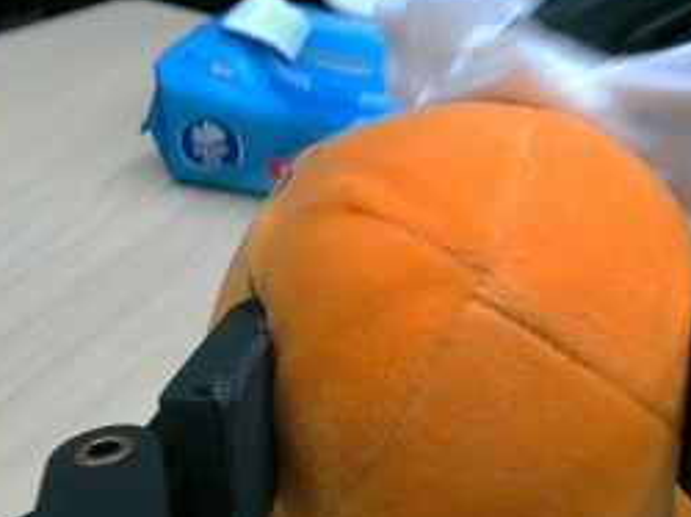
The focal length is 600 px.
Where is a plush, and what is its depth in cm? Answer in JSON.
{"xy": [462, 258], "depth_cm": 7.4}
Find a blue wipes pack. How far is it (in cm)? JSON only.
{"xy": [272, 81], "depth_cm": 31.6}
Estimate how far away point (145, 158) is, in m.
0.359
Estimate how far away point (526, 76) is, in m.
0.112
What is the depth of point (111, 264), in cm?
28.7
